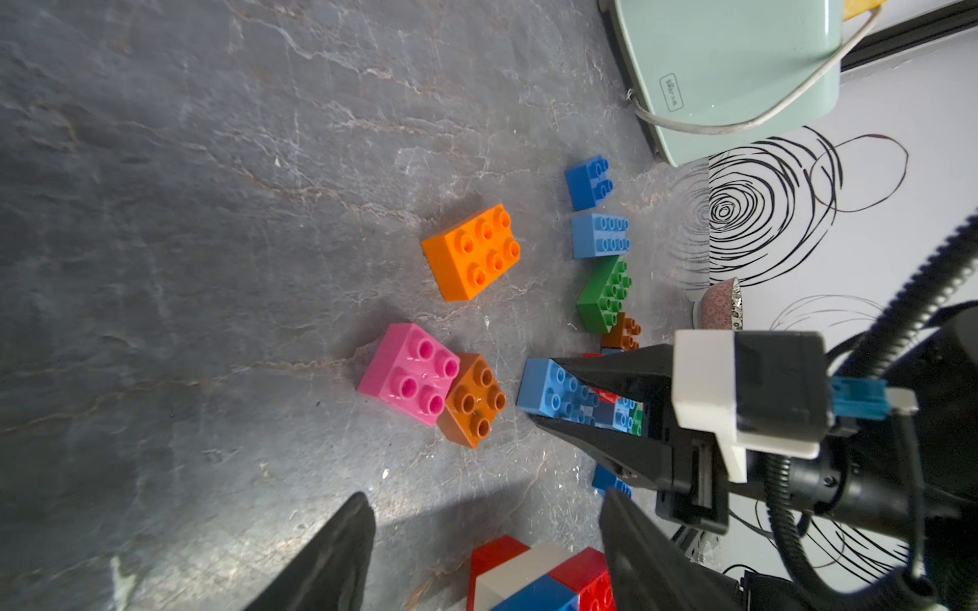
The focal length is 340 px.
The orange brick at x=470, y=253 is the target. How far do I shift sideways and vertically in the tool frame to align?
Left 0.3 inches, up 1.5 inches
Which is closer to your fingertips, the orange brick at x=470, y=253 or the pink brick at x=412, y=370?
The pink brick
